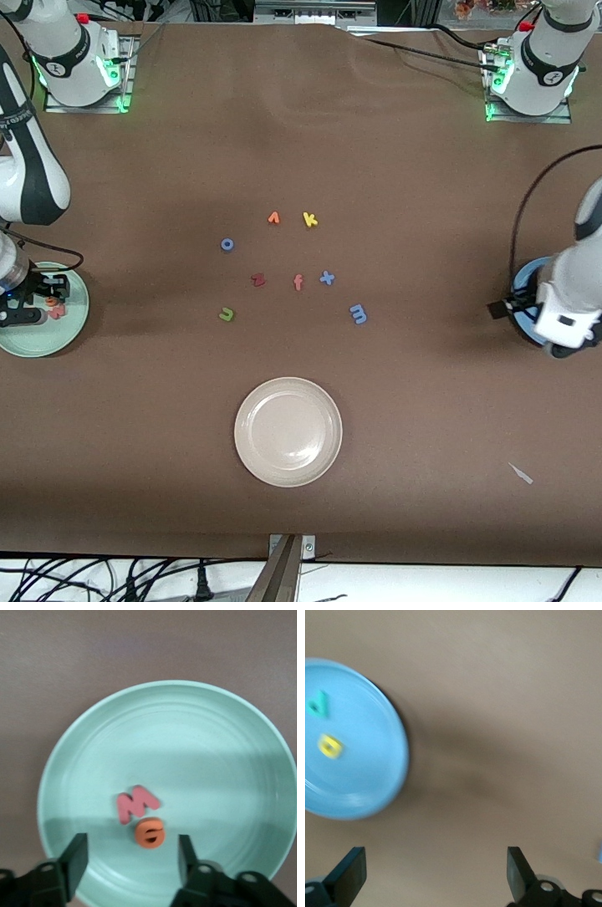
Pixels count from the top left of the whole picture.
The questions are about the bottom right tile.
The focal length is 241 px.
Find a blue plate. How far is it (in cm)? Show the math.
Pixel: (369, 789)
Edges: (330, 660), (330, 818)
Apparent size = 818 - 660 = 158 px
Real size ≈ 19.9 cm
Depth = focal length × real size / apparent size = 241 × 19.9 / 158 = 30.4 cm
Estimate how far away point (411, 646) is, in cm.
27.5
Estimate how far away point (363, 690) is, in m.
0.29
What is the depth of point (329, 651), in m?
0.28
